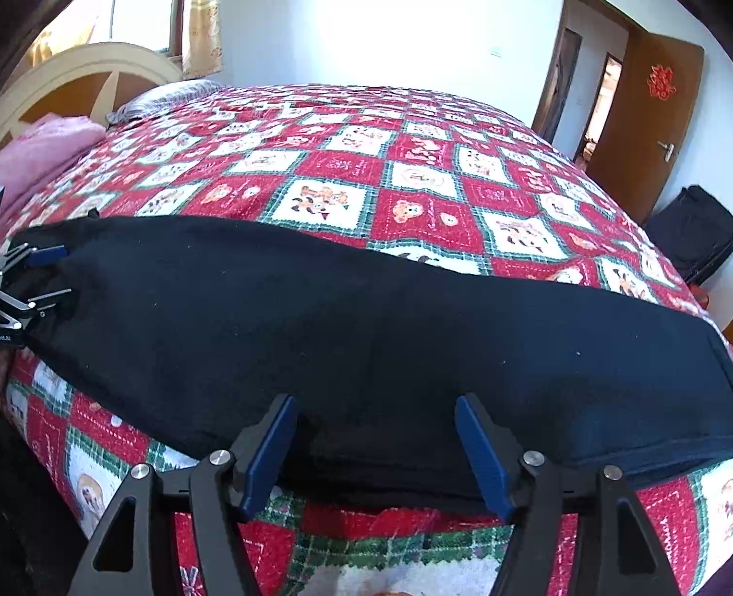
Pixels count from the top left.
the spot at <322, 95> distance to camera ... 80 cm.
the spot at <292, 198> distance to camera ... 26 cm.
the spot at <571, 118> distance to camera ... 274 cm.
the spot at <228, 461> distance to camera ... 7 cm.
